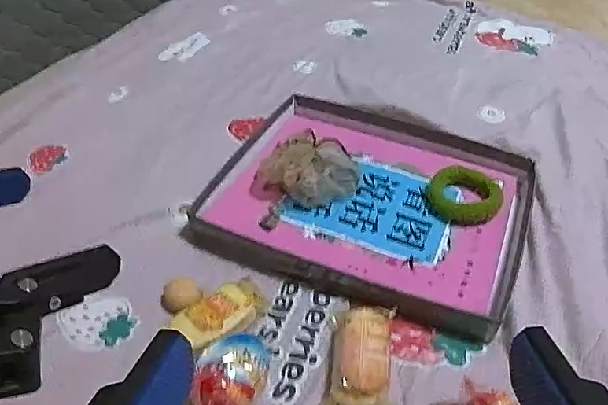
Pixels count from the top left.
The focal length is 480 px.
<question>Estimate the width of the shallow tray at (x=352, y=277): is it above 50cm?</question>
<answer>No.</answer>
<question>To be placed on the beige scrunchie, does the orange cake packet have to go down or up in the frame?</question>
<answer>Up.</answer>
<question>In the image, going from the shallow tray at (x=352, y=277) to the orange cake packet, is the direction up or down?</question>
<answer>Down.</answer>
